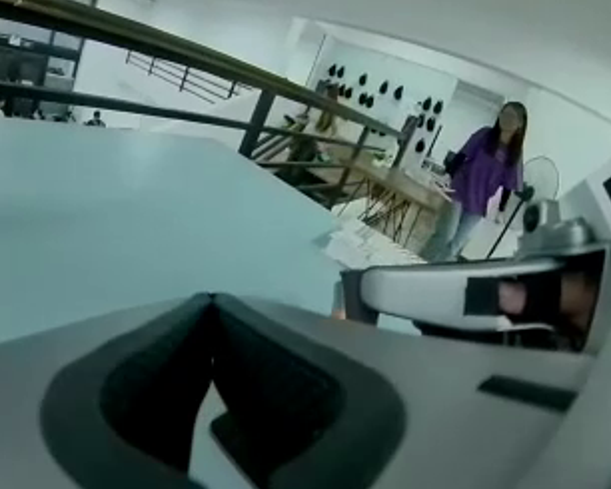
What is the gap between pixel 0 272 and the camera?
0.18 meters

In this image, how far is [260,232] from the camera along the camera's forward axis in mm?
504

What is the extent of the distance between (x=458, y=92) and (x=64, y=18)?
235.58 inches

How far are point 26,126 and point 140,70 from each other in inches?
279.01

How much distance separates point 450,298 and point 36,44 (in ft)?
27.45

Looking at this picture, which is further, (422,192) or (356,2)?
(356,2)

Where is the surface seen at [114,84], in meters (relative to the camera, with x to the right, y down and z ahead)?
(-4.494, -3.714, 5.513)

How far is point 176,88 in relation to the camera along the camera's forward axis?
517.1 centimetres

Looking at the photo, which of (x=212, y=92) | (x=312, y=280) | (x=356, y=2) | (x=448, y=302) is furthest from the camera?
(x=212, y=92)

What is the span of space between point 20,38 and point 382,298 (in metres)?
8.29

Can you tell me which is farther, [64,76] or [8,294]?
[64,76]

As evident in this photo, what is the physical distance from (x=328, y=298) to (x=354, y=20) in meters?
4.25

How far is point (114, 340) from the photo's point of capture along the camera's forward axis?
6.9 cm

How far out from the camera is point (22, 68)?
4.04m

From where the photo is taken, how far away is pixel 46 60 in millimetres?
4384

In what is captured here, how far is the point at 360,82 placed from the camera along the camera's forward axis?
546.8cm

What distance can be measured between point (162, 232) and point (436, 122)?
576.5 cm

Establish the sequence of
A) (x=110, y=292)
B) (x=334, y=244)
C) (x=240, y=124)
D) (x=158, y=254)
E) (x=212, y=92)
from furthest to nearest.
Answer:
(x=212, y=92), (x=240, y=124), (x=334, y=244), (x=158, y=254), (x=110, y=292)

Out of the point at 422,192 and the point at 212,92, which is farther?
the point at 212,92

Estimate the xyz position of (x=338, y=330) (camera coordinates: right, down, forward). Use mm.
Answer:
(9, 24, 89)

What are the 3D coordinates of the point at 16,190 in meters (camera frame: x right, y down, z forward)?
(-0.343, -0.041, 0.256)

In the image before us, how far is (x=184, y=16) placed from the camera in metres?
4.83

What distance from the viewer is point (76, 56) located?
488.9 centimetres
